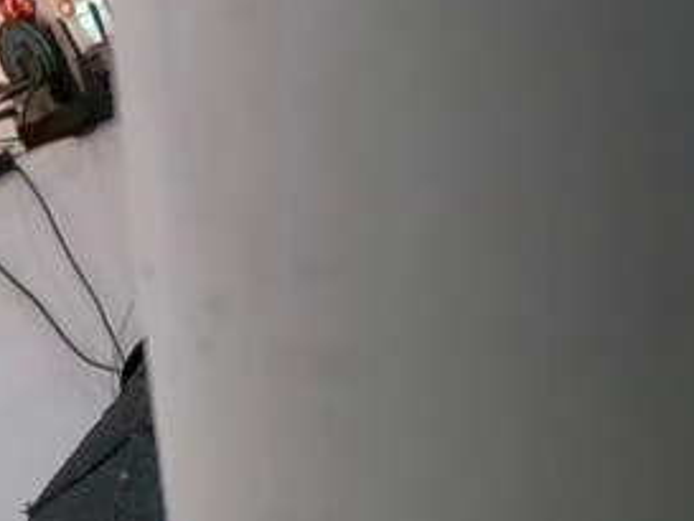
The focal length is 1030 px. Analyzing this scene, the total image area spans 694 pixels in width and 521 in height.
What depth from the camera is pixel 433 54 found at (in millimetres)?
45

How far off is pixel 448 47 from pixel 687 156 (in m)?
0.012

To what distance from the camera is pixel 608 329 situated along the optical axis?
0.159ft

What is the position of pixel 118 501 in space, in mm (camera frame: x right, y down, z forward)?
(-17, 18, 77)

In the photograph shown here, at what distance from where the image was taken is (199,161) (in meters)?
0.052

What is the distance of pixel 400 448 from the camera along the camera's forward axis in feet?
0.174

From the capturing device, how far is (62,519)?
0.078 meters

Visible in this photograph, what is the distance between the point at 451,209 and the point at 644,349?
1.1 centimetres

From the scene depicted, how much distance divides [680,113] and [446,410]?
1.8 centimetres

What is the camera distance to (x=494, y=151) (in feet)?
0.150

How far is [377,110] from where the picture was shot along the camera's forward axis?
1.82 inches

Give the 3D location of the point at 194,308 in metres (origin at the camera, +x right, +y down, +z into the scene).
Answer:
(-0.008, 0.003, 0.056)

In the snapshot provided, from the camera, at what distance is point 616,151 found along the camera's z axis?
0.148 ft

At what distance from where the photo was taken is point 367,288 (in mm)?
50

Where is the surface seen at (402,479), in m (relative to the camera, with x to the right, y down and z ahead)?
(0.003, 0.011, 0.054)

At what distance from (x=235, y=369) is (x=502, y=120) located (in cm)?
2.0

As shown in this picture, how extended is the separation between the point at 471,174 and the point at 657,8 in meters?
0.011
